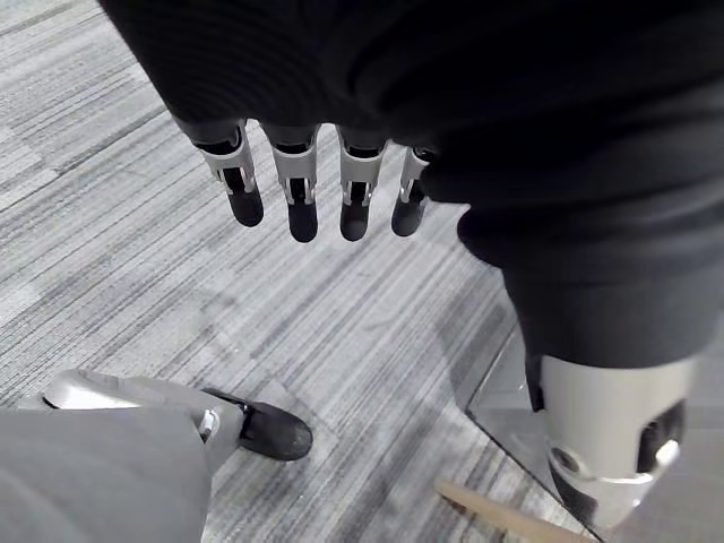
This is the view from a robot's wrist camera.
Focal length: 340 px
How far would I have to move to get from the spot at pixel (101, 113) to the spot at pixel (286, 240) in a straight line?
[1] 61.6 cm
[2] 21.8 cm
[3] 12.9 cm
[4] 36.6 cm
4

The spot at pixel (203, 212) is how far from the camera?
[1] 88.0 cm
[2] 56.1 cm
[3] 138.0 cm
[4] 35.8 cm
2

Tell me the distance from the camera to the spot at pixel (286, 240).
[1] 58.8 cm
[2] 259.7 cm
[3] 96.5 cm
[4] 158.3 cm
1

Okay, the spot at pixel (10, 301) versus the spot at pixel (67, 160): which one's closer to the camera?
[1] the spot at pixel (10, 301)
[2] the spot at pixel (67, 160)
1

